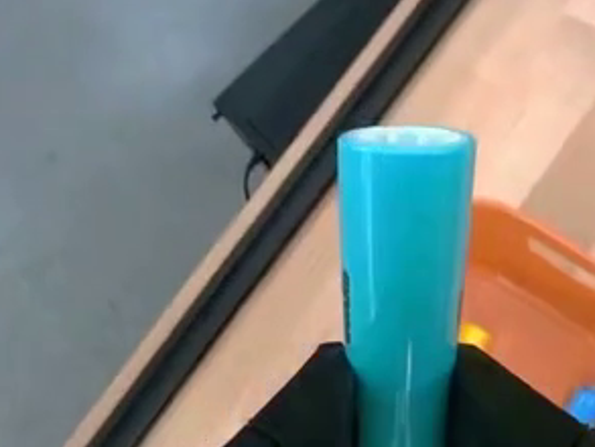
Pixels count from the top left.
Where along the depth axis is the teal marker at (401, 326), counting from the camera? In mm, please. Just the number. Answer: 84
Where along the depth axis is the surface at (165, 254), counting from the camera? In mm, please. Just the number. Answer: 1220
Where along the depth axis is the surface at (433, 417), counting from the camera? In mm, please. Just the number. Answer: 87
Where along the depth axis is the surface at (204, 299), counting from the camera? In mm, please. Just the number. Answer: 388
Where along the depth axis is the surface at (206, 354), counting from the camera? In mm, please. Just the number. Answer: 392
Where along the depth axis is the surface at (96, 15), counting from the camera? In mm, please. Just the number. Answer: 1392
